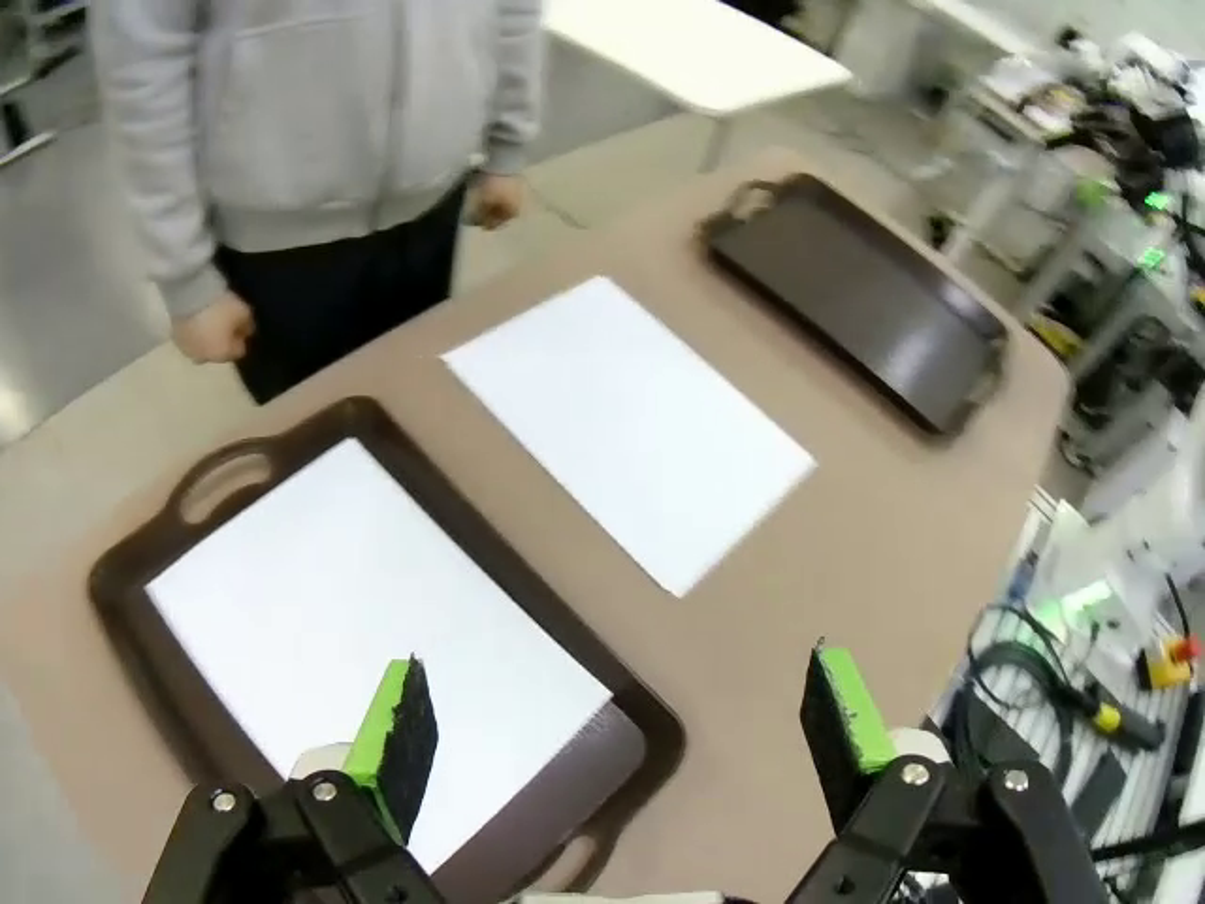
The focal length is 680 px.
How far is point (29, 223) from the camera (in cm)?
176.0
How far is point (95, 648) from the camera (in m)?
0.408
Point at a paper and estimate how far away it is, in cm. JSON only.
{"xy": [671, 460], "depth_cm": 60.5}
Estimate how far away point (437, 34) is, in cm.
53.9
